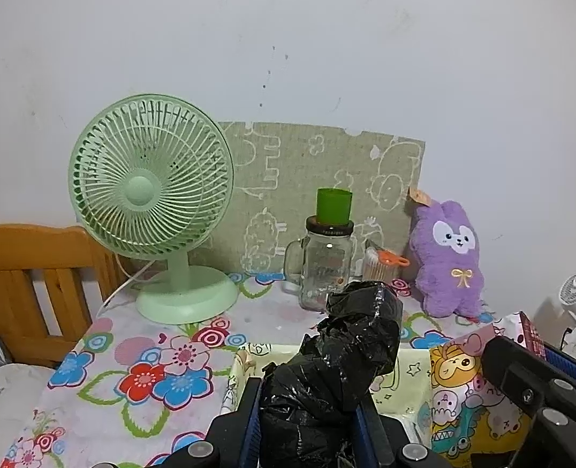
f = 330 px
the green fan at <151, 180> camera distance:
36 centimeters
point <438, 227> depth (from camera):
55 centimeters
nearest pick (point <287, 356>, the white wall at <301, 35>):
Point <287, 356>
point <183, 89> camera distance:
54 centimeters
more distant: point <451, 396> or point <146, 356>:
Point <146, 356>
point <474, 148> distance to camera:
58 centimeters
